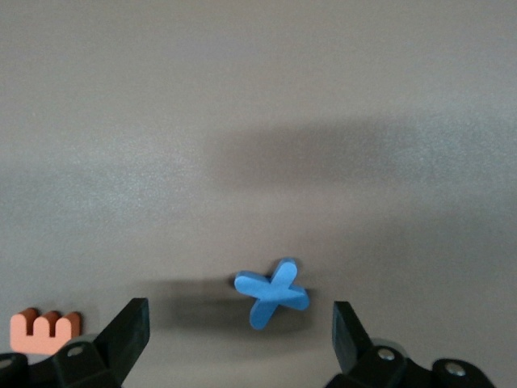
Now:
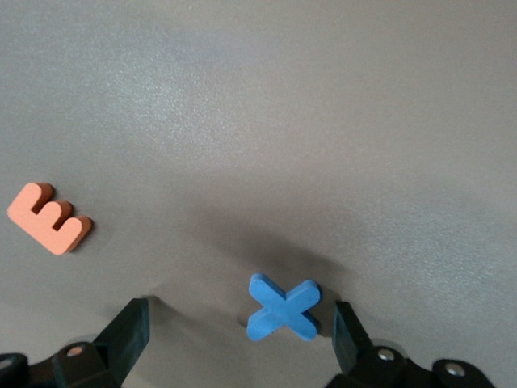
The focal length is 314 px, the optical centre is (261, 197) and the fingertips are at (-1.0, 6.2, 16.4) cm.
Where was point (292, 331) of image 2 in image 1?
[286, 306]
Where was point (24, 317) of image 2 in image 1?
out of view
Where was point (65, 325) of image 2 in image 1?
out of view
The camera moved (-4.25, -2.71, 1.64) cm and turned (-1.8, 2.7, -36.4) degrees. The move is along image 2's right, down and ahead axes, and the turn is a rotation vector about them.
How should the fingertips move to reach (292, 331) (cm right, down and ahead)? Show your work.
Match in image 1: (286, 306)
Lens distortion: small
With the camera's turn undone = (286, 306) rotated by (1.8, -2.7, 36.4) degrees = (206, 285)
Disparity in x = 206 − 292 = -86 px
Pixels from centre = 206 − 261 = -55 px
Depth = (focal length × move right − pixels from centre × move ahead) / disparity = (314 × (-4.25) − (-55) × 1.64) / (-86) = (-1334.5 − (-90.2)) / (-86) = -1244.3 / (-86) = 14.5 cm
Right of the camera = (x − centre x) × depth / focal length = (292 − 261) × 14.5 / 314 = 1.4 cm
Down from the camera = (y − centre y) × depth / focal length = (331 − 197) × 14.5 / 314 = 6.2 cm
Offset = (right, down, depth) − fingertips = (1.4, 6.2, 14.5) − (-1.0, 6.2, 16.4) = (2.4, 0.0, -1.9) cm
If I closed now, would that point be between the fingertips? maybe
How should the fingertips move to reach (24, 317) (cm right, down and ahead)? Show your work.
Match in image 1: out of view, so can't triangulate
Estimated depth ≈ 15.2 cm
Right of the camera ≈ -11.6 cm
Down from the camera ≈ 5.9 cm
Offset = (right, down, depth) − fingertips = (-11.6, 5.9, 15.2) − (-1.0, 6.2, 16.4) = (-10.6, -0.3, -1.2) cm
If I closed now, would that point be between the fingertips? no
